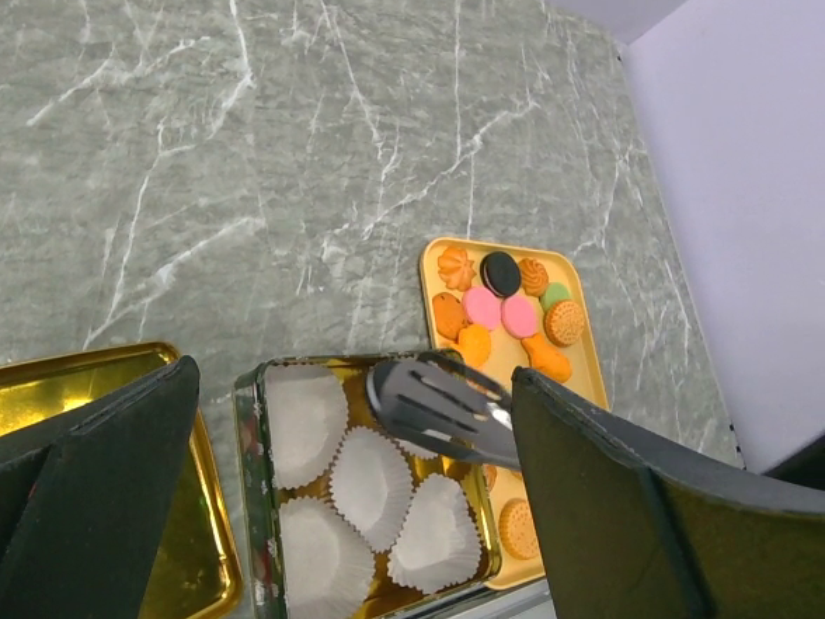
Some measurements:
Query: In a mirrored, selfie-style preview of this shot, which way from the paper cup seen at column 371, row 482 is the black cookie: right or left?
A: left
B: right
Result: A: left
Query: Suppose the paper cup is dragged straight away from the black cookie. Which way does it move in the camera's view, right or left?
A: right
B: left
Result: B: left
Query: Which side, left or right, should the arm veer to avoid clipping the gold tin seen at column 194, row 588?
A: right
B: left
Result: A: right
